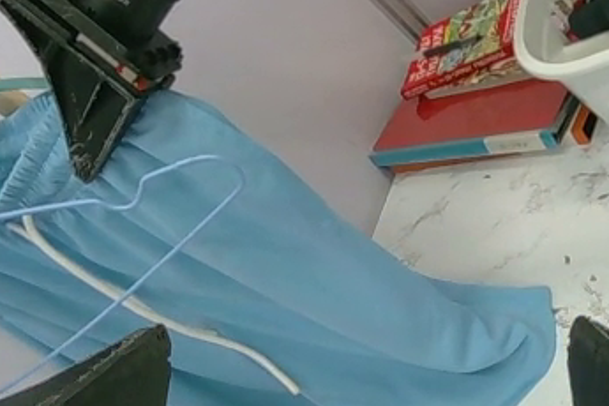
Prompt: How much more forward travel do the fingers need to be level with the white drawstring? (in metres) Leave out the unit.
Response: 0.236

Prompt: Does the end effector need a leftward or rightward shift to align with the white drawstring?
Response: left

